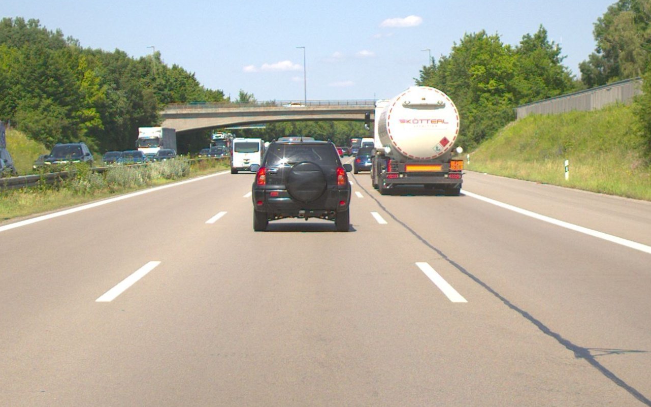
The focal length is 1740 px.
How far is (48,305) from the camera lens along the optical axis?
1655 centimetres

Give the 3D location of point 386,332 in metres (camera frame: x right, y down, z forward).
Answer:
(0.50, 1.05, 14.34)

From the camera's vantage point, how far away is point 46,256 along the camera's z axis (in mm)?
23738

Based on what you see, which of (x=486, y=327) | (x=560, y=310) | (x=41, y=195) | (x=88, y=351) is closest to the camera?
(x=88, y=351)

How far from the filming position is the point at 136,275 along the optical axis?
2056 cm

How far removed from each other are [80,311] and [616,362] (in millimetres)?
5581

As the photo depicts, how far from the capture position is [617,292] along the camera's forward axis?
18.5 m

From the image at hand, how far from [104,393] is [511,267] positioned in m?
12.1

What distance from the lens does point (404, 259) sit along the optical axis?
2396 cm

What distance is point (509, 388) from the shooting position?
1108 cm

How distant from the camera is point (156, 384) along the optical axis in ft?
36.7

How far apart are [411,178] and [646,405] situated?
139 ft

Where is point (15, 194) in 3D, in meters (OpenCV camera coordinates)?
(-7.13, -0.21, 40.02)

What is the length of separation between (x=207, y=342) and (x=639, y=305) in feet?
17.2

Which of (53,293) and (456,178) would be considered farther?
(456,178)

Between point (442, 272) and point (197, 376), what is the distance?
9.82m

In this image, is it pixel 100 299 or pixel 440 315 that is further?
pixel 100 299

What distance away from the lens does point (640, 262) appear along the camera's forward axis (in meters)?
23.2

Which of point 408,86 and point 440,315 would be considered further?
point 408,86

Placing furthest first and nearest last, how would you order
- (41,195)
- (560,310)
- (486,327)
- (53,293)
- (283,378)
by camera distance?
(41,195) → (53,293) → (560,310) → (486,327) → (283,378)

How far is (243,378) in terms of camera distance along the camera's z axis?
451 inches

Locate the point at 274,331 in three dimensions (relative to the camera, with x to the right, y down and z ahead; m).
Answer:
(-0.42, 1.05, 14.40)

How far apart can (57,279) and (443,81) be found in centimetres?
3449
